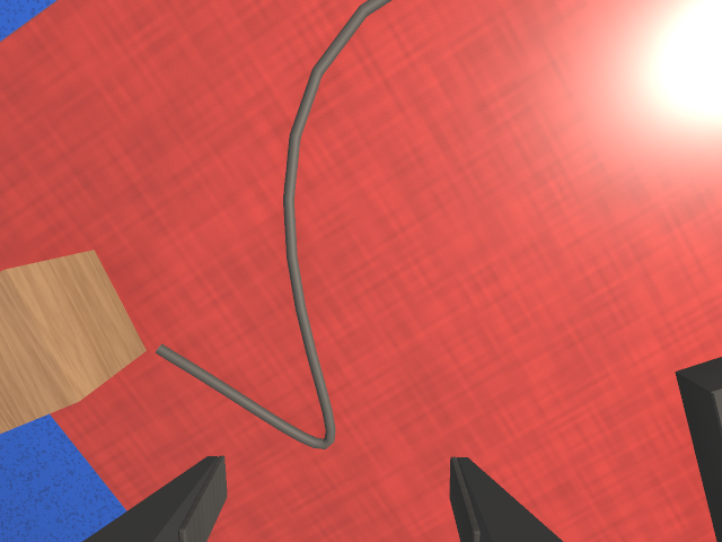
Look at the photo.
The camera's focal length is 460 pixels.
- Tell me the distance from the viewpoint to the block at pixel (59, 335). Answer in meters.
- Maybe 0.199 meters.
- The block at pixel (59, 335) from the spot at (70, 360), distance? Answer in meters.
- 0.012 meters
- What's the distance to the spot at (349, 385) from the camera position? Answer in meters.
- It's roughly 0.261 meters from the lens.
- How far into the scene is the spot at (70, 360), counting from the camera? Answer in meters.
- I'd estimate 0.199 meters.
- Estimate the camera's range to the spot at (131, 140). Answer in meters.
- Its depth is about 0.238 meters.
